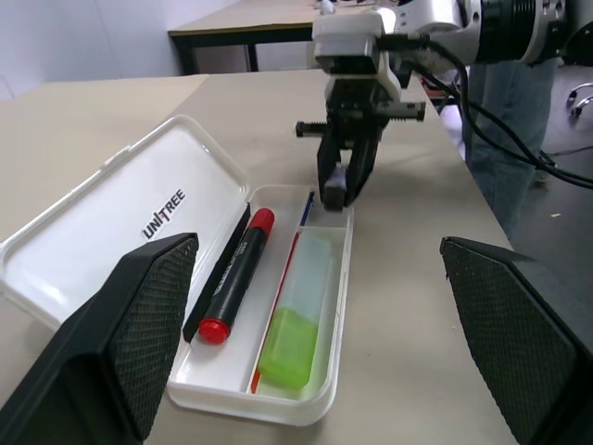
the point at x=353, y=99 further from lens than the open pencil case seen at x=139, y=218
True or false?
True.
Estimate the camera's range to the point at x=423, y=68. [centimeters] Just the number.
31.5
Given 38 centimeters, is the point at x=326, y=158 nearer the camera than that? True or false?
True.
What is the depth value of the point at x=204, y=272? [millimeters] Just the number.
238
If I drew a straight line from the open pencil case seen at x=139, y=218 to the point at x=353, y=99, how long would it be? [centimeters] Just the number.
17.7
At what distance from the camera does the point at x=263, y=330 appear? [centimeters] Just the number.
21.9
